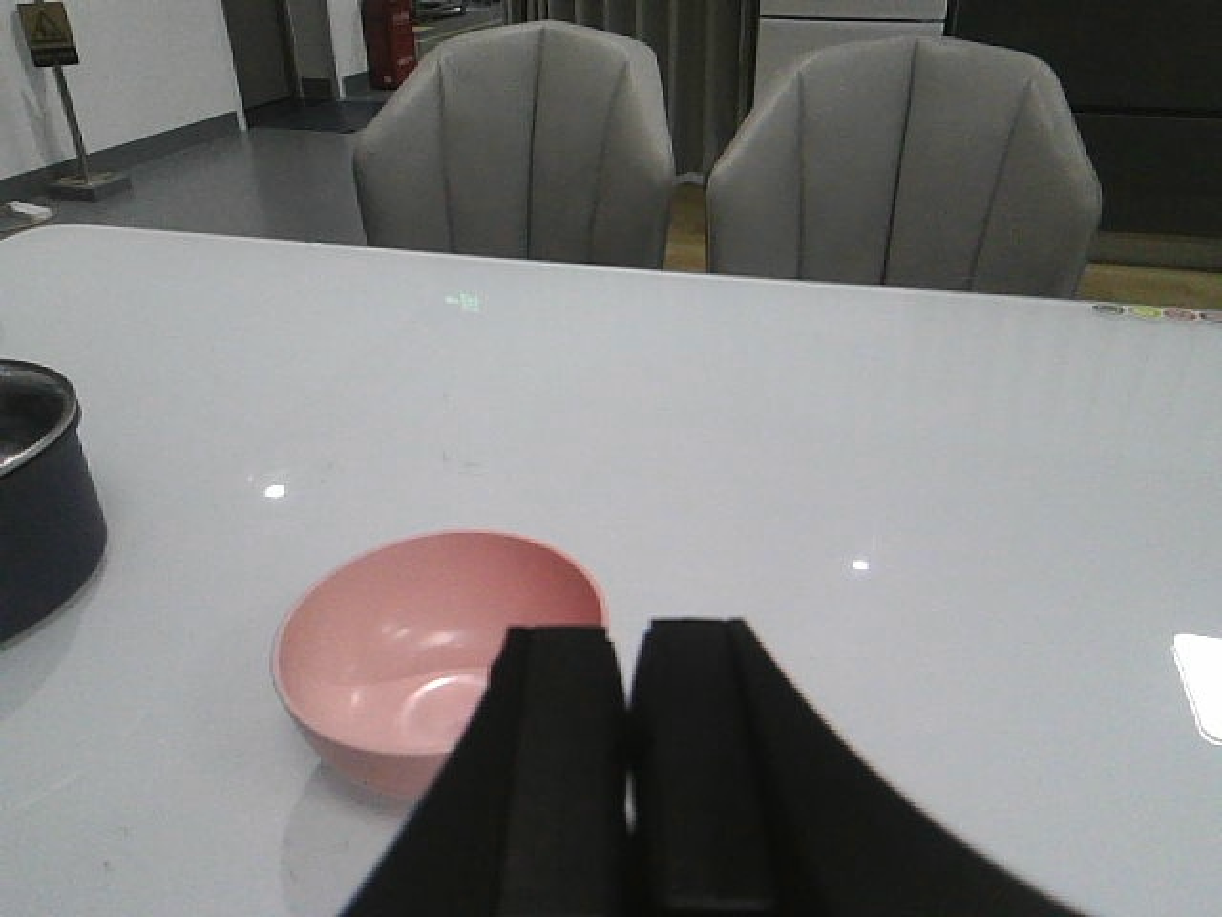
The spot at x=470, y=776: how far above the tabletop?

approx. 24.6cm

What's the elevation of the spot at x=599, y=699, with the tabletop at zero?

approx. 24.3cm

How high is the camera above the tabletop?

approx. 31.1cm

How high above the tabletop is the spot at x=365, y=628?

approx. 2.9cm

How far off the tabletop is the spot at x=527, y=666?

approx. 24.2cm

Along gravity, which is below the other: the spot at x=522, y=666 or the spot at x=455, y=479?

the spot at x=455, y=479

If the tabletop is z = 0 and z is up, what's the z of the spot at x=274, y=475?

approx. 0.0cm

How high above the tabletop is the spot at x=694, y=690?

approx. 24.1cm

